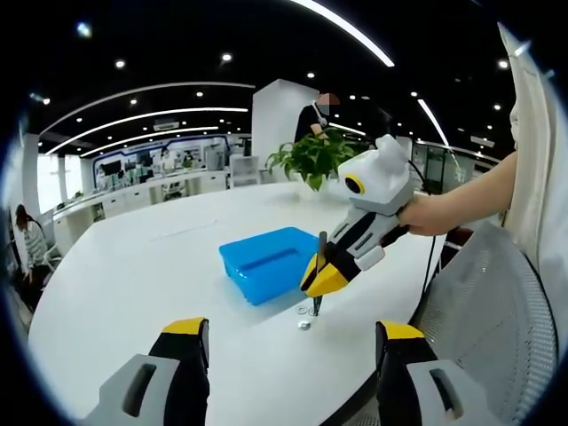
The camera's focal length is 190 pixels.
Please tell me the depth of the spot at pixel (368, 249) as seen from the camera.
About 18.4 cm.
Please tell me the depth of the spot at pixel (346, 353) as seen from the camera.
About 17.9 cm.
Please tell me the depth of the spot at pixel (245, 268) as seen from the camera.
About 33.7 cm.
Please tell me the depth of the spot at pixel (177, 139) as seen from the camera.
About 412.4 cm.
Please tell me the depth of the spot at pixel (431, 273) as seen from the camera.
About 31.1 cm.
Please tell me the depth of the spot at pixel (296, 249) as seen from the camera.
About 40.3 cm.
